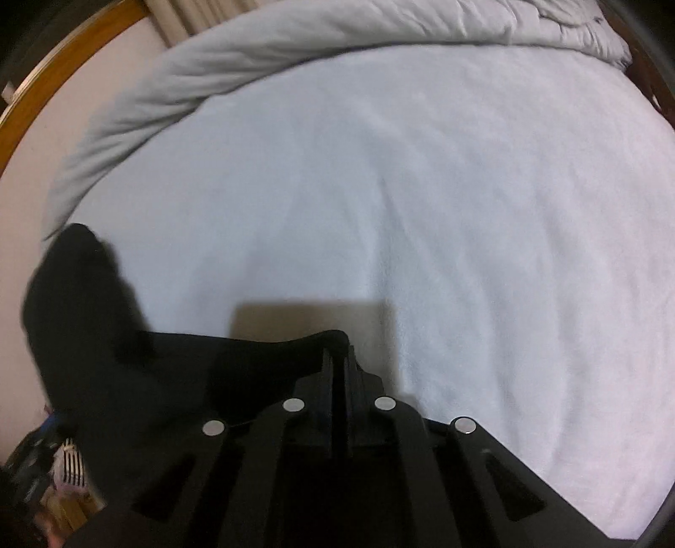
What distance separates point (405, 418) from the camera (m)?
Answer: 0.070
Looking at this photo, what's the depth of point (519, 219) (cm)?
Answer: 14.9
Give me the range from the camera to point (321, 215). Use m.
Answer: 0.179
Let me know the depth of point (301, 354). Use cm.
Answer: 13.7
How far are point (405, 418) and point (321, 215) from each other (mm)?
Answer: 145
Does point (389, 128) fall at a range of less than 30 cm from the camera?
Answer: Yes
